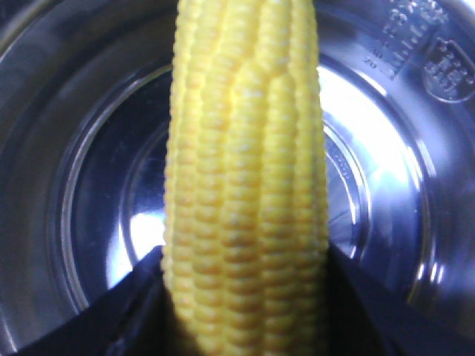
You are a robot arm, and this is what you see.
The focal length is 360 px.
The gripper, to aim squarely at the yellow corn seen at (245, 186), must move in the image up.
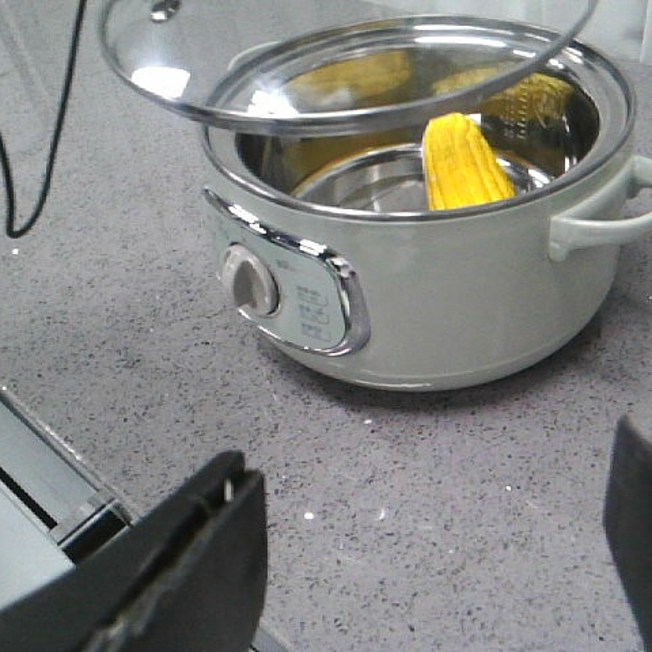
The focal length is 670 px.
The gripper, to aim squarely at the yellow corn seen at (463, 163), must move in the image up.
